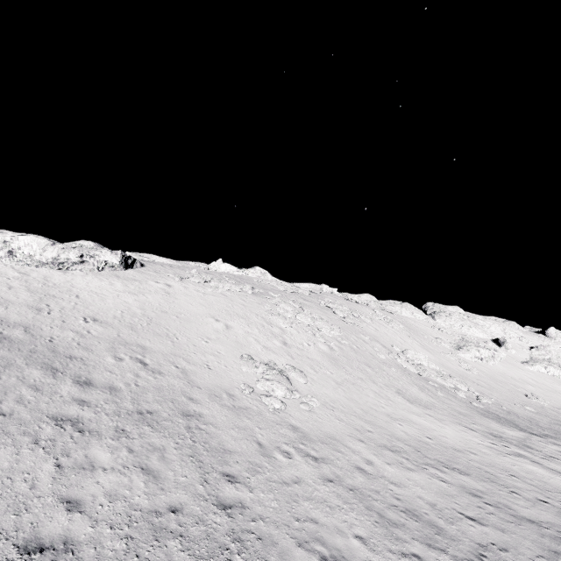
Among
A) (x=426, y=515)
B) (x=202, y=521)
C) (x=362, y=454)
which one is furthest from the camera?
(x=362, y=454)

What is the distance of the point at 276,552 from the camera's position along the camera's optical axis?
270 inches

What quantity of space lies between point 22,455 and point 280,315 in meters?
20.9

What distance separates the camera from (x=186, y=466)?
866 centimetres

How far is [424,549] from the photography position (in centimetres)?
825

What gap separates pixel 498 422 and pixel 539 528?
46.1ft

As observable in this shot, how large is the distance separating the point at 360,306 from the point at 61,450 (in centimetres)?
4332

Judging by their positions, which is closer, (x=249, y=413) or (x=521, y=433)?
(x=249, y=413)

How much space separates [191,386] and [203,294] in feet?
48.7

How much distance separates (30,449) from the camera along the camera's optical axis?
743 centimetres

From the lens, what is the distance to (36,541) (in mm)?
5516

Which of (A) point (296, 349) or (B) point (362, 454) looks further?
(A) point (296, 349)

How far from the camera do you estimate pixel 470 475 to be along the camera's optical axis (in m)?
13.3

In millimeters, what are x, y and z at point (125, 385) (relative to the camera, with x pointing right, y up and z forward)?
(-6459, -4373, 11711)

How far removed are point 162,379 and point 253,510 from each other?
7.18 m

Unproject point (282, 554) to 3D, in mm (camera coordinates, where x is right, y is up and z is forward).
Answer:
(54, -6695, 6855)

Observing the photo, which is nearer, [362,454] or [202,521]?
[202,521]

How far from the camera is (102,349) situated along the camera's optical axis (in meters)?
13.9

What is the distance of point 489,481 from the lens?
521 inches

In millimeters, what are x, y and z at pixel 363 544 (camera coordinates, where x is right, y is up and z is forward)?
(2303, -7346, 7797)

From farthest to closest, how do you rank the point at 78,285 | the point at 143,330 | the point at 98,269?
the point at 98,269
the point at 78,285
the point at 143,330

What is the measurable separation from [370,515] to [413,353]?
82.5ft

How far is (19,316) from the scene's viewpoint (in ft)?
46.6
